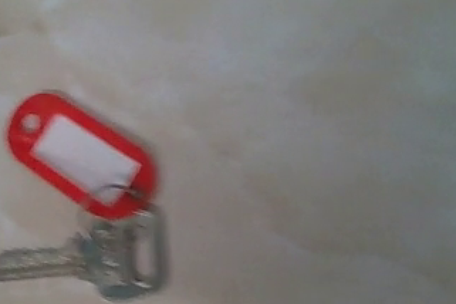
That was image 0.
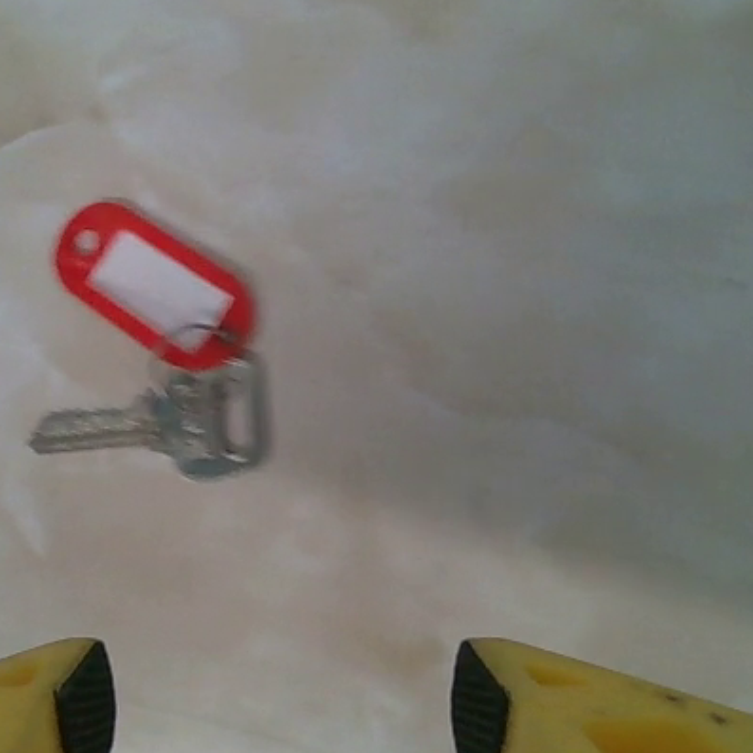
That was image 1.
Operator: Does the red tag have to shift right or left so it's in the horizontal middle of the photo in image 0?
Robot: right
